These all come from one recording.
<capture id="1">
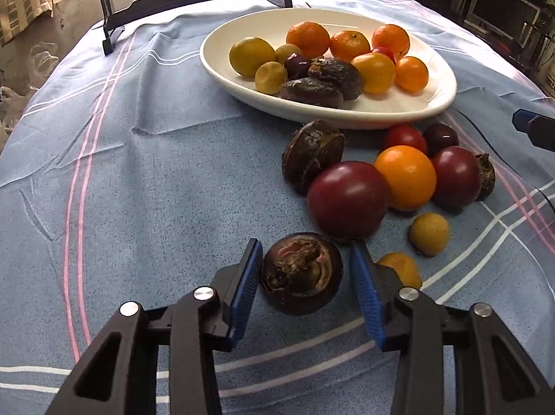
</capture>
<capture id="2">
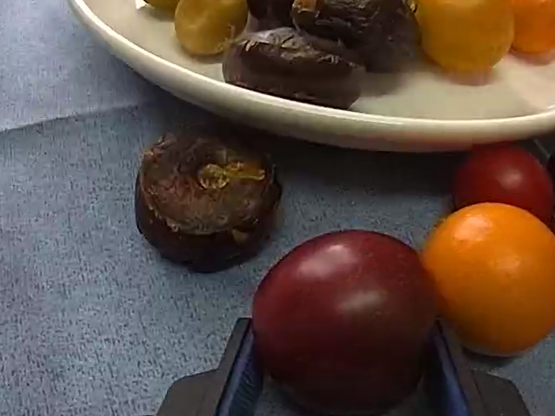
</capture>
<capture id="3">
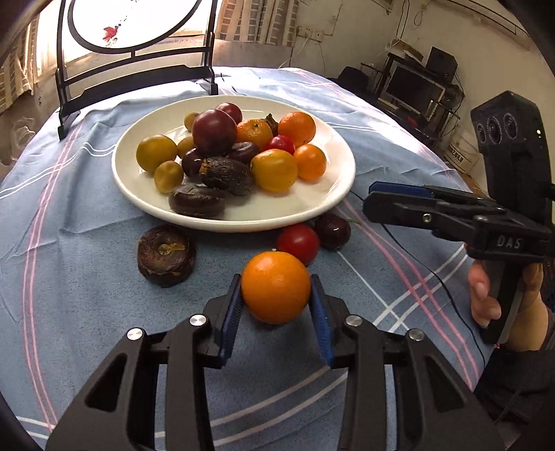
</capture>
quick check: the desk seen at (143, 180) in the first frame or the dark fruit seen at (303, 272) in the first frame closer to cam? the dark fruit
